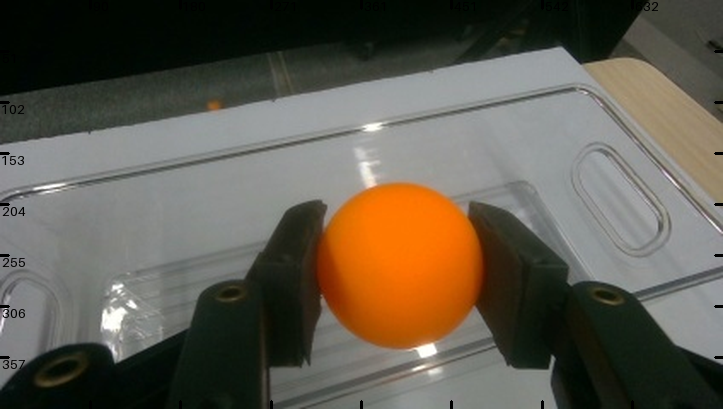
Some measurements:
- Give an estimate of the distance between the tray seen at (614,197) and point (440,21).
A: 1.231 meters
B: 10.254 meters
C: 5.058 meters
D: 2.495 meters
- A
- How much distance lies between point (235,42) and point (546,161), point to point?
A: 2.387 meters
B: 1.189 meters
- B
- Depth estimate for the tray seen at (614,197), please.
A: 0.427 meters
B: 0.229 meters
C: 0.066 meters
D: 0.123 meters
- B
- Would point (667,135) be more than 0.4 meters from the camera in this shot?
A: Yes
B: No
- B
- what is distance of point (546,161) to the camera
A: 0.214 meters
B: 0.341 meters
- A
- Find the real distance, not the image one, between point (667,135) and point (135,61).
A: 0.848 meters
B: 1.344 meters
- B
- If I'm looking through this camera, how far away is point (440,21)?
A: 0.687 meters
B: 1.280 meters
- B
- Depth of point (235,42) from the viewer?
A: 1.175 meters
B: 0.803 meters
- A
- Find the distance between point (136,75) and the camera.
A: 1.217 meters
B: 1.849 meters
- A
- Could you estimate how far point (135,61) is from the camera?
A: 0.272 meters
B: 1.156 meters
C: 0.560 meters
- B
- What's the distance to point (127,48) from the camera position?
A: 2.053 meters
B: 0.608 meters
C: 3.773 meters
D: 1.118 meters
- D
